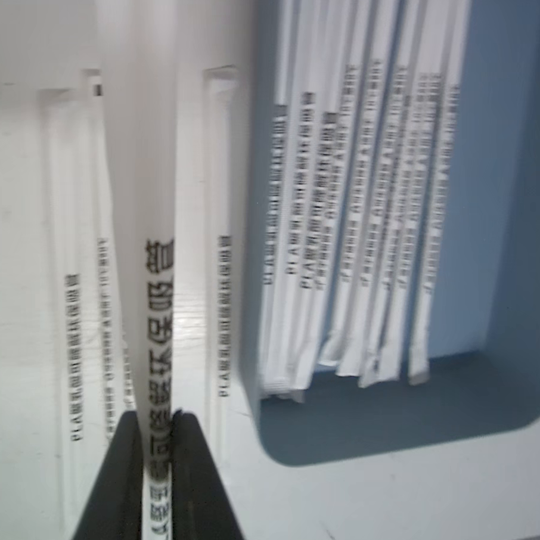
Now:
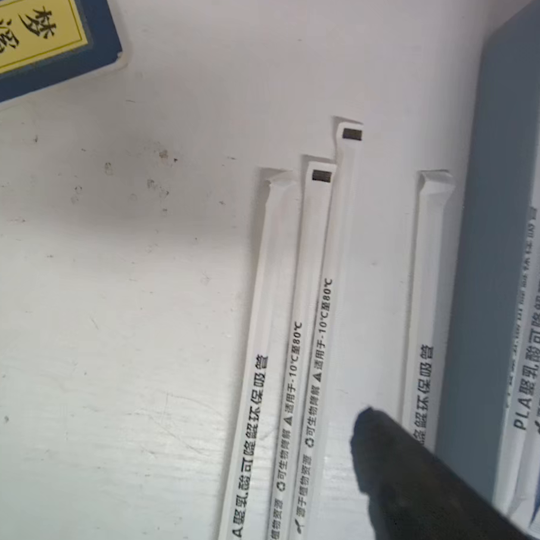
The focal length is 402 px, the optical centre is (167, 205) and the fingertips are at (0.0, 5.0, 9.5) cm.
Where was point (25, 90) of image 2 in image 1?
out of view
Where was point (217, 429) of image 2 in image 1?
[45, 343]
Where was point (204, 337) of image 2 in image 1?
[15, 267]
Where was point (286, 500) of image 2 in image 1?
[117, 386]
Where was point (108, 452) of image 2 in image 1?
out of view
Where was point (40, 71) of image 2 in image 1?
out of view
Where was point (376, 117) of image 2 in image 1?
[151, 17]
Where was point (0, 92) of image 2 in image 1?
out of view
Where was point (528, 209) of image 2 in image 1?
[296, 96]
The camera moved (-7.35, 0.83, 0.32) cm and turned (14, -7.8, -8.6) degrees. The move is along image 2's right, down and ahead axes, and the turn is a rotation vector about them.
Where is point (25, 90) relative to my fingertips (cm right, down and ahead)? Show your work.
In image 1: out of view, so can't triangulate
Depth ≈ 18.2 cm
Right of the camera ≈ -6.4 cm
Down from the camera ≈ -4.9 cm
From the fingertips = (right, down, depth) - fingertips = (-6.4, -4.9, 18.2) - (0.0, 5.0, 9.5) = (-6.4, -9.9, 8.7) cm
Is that point where the fingertips would close? no
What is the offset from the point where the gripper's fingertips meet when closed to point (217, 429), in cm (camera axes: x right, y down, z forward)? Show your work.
In image 1: (45, 343)
Lens distortion: small
Without the rotation = (45, 343) rotated by (-14, 7.8, 8.6) degrees = (64, 439)
Shift in x = 64 - 217 = -153 px
Pixels from centre = 64 - 167 = -103 px
Depth = (focal length · move right - pixels from centre · move ahead) / shift = (402 · (-7.35) - (-103) · 0.32) / (-153) = (-2954.7 - (-32.96)) / (-153) = -2921.74 / (-153) = 19.1 cm
Right of the camera ≈ 2.4 cm
Down from the camera ≈ 10.0 cm
From the fingertips = (right, down, depth) - fingertips = (2.4, 10.0, 19.1) - (0.0, 5.0, 9.5) = (2.4, 5.0, 9.6) cm
Is that point where the fingertips would close? no
